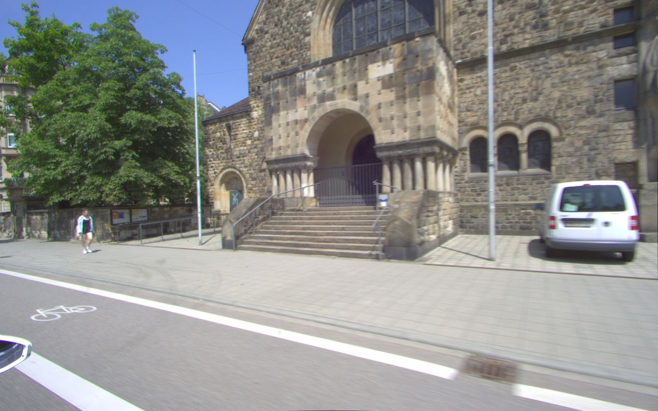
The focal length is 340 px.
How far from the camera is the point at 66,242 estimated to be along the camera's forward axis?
1817 cm

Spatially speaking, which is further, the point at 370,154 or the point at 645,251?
the point at 370,154

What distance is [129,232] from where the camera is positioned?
17.6 meters

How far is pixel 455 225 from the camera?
13258 millimetres

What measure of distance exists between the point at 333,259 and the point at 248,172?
1211cm

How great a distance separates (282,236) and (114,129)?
1088cm

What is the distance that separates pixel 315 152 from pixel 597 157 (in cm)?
1016

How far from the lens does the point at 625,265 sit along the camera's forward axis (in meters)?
7.41

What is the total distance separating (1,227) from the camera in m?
24.1

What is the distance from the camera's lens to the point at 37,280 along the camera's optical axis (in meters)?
8.08

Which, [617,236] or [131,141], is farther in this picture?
[131,141]

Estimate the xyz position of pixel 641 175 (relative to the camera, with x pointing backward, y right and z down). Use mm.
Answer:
(-10937, 10154, -1125)

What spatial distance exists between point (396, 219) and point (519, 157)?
731 cm

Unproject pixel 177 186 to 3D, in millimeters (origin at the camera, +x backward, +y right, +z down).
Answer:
(-21247, -9613, -1507)

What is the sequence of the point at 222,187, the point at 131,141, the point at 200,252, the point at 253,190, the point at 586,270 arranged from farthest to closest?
the point at 222,187, the point at 253,190, the point at 131,141, the point at 200,252, the point at 586,270

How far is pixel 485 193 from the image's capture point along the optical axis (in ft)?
44.1

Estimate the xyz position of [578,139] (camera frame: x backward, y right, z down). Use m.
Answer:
(-11.82, 8.75, -2.43)

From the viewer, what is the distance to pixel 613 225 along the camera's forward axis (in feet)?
24.1

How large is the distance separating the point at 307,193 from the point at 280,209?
4.52 feet

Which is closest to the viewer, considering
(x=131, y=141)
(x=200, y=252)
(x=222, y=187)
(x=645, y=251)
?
(x=645, y=251)

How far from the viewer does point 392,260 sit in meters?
9.01

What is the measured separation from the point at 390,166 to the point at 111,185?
1314 cm
